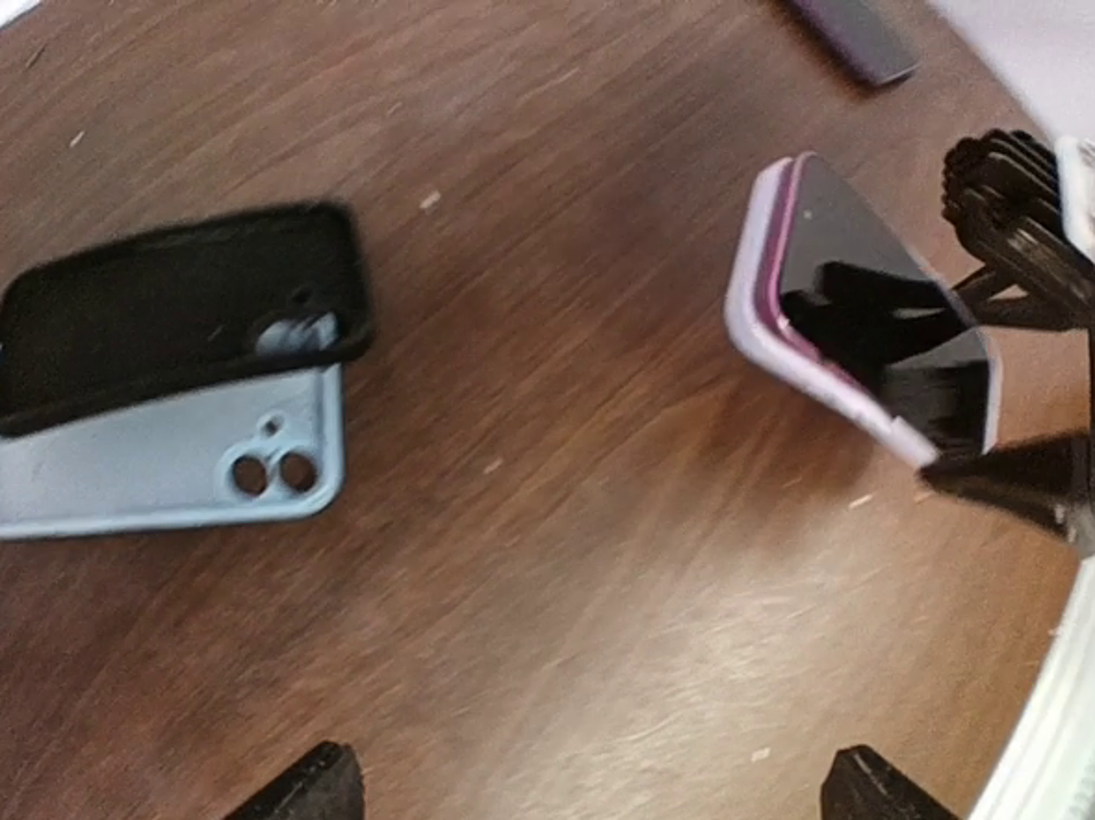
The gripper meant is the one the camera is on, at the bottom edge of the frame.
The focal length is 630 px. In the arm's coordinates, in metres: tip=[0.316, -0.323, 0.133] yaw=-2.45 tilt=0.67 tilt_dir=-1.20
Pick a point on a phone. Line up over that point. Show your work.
Phone: pixel (850, 26)
Going straight down, the gripper lands at: (505, 680)
Gap right in the image: about 0.201 m
Gap up in the image: about 0.384 m
Image right, in the arm's axes = (cos(yaw), sin(yaw)) = (cos(-2.45), sin(-2.45)) = (-0.770, -0.638)
Image up, in the arm's axes = (-sin(yaw), cos(yaw)) = (0.638, -0.770)
Move = gap right * image right + gap up * image up = 0.201 * (-0.770, -0.638) + 0.384 * (0.638, -0.770) = (0.090, -0.424) m
New position = tip + move = (0.316, -0.323) + (0.090, -0.424) = (0.406, -0.747) m
Distance to move = sqrt(0.090^2 + (-0.424)^2) = 0.433 m
Already lined up (within 0.02 m)? 0.433 >= 0.02, so no
